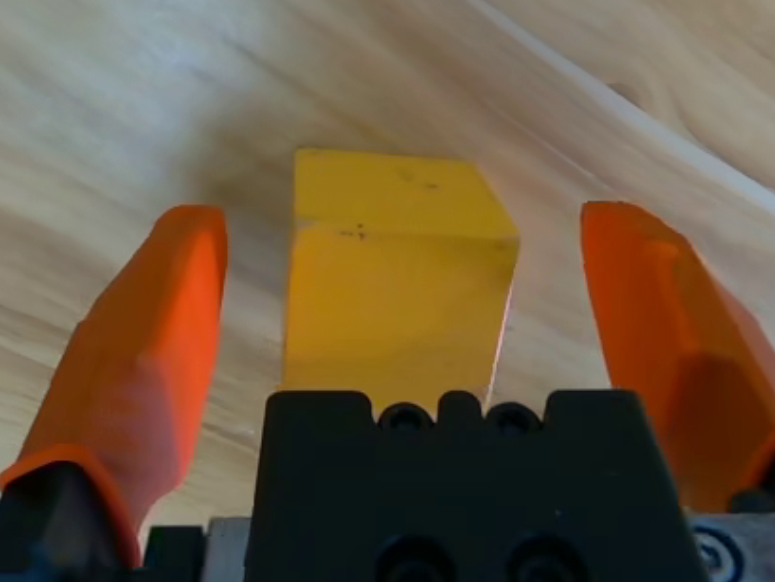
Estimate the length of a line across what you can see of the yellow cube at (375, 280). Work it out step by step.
Physical size ≈ 3.8 cm
Edge pixels: (288, 275), (510, 290)
Apparent size = sqrt((510 - 288)^2 + (290 - 275)^2) = 223 px
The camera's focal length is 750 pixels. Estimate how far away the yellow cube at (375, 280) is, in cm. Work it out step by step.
Distance = focal length * physical size / apparent size = 750 * 3.8 / 223 = 12.8 cm
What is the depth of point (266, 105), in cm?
15.7
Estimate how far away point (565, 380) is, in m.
0.19
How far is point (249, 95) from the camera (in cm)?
15.6
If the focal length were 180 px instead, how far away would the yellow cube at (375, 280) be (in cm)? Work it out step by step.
Distance = focal length * physical size / apparent size = 180 * 3.8 / 223 = 3.1 cm
